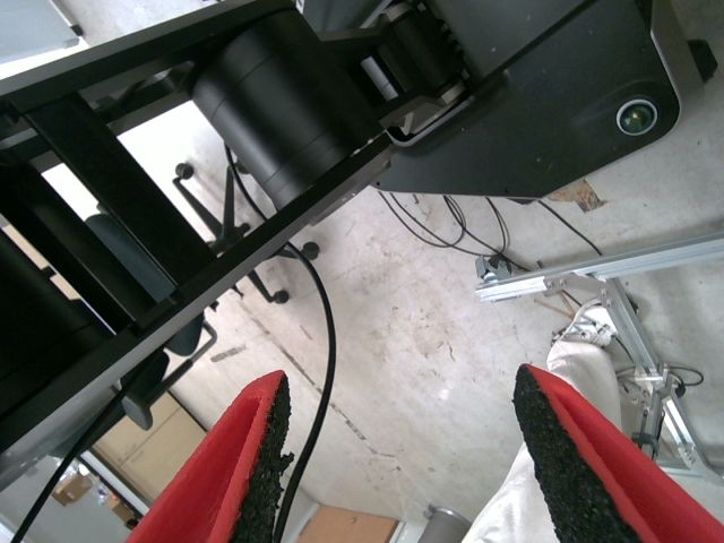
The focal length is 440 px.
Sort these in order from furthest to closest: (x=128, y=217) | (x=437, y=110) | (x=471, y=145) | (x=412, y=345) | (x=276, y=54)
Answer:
(x=412, y=345), (x=471, y=145), (x=437, y=110), (x=276, y=54), (x=128, y=217)

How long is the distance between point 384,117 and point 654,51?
40.8cm

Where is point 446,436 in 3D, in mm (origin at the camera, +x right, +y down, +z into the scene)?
(379, 734, 2034)

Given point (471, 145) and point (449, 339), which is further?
point (449, 339)

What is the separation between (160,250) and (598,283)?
1008 millimetres

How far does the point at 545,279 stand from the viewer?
1058mm

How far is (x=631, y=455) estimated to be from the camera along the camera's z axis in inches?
2.65

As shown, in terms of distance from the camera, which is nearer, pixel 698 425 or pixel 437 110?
pixel 437 110

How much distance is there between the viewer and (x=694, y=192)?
2.928 ft

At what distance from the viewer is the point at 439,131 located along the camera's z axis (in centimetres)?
77.8

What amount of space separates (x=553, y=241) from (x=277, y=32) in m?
0.99

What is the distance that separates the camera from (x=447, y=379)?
5.779 ft

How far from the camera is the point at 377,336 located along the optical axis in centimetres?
184.7

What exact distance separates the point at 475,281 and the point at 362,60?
877 millimetres

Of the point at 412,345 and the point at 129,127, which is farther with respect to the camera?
the point at 412,345

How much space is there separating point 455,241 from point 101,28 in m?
1.51

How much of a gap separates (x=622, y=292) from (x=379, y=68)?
2.537 feet

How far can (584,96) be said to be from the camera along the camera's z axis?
25.87 inches

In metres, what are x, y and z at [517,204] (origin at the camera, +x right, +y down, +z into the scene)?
(0.397, -0.195, 1.136)

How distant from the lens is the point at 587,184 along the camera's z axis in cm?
100.6

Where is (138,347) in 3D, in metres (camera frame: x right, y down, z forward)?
(-0.128, 0.039, 0.246)

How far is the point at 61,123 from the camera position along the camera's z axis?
9.59 inches

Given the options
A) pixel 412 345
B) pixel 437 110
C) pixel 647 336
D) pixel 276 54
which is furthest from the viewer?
pixel 412 345
